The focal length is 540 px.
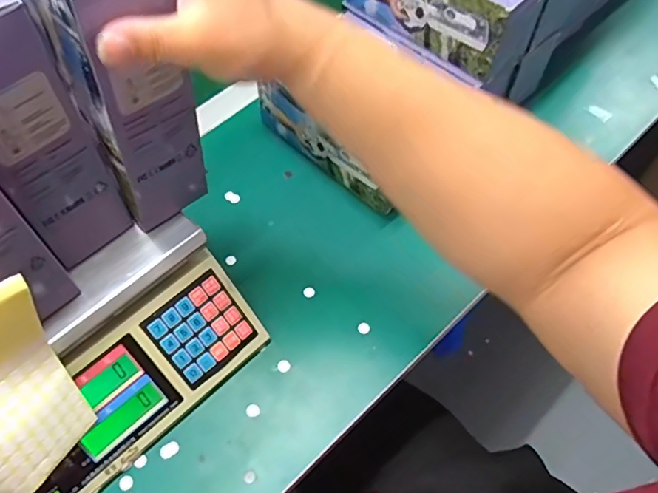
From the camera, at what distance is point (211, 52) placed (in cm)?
30.9

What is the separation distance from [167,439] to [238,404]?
65 millimetres

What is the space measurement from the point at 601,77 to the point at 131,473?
0.69m

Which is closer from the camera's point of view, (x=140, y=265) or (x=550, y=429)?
(x=140, y=265)

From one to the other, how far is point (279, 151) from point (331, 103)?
0.27 meters

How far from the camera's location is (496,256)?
0.37 metres

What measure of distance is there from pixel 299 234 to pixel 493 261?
227 mm

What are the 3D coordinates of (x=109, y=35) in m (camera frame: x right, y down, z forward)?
(-0.117, -0.111, 0.283)

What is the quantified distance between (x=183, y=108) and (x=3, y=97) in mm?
112

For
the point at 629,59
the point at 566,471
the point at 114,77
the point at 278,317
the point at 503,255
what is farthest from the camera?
the point at 629,59

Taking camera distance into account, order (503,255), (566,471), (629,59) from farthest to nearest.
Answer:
(629,59)
(566,471)
(503,255)

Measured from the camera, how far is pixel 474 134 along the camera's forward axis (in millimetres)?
346

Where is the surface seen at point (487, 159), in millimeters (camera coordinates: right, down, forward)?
(98, -53, 347)

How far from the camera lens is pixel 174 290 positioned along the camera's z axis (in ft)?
1.43

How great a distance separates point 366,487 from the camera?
0.55 m

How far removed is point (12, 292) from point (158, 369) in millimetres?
146

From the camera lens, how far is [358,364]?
18.82 inches

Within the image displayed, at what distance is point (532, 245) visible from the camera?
1.176ft

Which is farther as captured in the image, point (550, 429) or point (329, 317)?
point (550, 429)

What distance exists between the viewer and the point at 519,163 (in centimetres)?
34.7

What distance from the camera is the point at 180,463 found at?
42.2cm

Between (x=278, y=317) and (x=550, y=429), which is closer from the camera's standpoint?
(x=278, y=317)

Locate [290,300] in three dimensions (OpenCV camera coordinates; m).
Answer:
(-0.037, 0.052, 0.505)
